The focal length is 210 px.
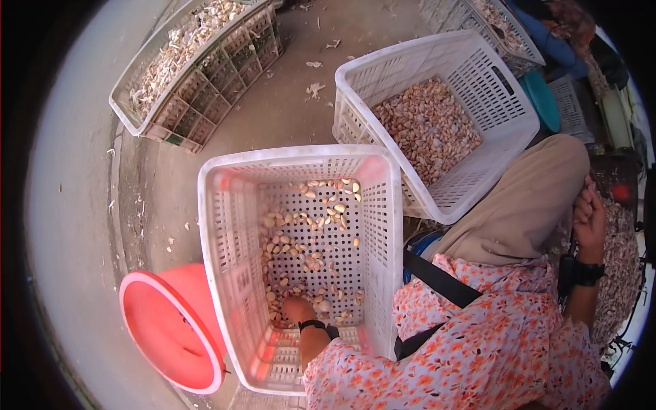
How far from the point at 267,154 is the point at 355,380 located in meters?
0.356

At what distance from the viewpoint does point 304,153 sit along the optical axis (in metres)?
0.326

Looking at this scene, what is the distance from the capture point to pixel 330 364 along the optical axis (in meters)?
0.254

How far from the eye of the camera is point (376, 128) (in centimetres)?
33.1

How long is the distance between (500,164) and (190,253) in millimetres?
1001

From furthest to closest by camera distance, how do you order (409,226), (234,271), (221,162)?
1. (409,226)
2. (234,271)
3. (221,162)

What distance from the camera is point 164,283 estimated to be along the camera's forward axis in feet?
1.043

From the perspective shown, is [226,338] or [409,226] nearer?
[226,338]

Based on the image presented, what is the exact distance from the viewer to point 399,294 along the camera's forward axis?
337 mm

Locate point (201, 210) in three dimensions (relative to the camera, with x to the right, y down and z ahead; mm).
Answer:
(-252, -11, 317)

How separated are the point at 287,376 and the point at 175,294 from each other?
1.119 feet

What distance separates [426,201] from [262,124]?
22.41 inches

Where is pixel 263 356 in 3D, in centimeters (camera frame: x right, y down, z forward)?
(-22.7, 40.5, 47.8)

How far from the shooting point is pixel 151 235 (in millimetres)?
610

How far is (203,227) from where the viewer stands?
1.043 feet

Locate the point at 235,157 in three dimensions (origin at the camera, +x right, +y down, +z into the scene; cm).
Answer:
(-18.5, -10.1, 32.2)

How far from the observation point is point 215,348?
1.049 ft

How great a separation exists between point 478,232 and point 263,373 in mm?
585

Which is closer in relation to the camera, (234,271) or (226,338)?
(226,338)

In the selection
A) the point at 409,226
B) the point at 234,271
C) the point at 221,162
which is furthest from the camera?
the point at 409,226

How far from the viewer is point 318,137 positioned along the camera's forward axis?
2.072 feet

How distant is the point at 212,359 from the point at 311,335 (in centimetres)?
24.1
